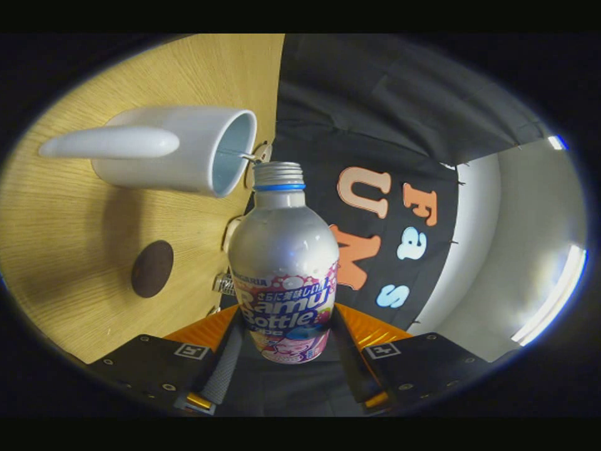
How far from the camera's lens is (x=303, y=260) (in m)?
0.092

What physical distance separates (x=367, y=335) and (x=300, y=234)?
73mm

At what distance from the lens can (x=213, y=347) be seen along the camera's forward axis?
0.074m

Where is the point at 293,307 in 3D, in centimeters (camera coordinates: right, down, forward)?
(-0.3, 5.0, 9.9)

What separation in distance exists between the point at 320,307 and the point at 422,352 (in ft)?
0.218

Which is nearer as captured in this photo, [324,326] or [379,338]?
[379,338]

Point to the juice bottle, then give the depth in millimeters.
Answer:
[284, 262], 90 millimeters

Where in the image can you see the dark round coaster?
[151,268]

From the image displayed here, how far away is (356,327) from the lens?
10.0 centimetres

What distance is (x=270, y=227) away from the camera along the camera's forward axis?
9.5cm

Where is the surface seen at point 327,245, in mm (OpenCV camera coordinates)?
(13, 12, 101)

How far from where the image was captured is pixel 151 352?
51 mm

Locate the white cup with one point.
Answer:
[190, 150]

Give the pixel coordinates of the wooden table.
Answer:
(82, 250)

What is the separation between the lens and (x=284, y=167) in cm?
9.7

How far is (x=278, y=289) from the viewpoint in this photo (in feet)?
0.307

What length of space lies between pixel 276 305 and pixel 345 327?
0.045 meters

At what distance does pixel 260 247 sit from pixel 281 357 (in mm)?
99

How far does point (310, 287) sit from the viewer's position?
9.7cm
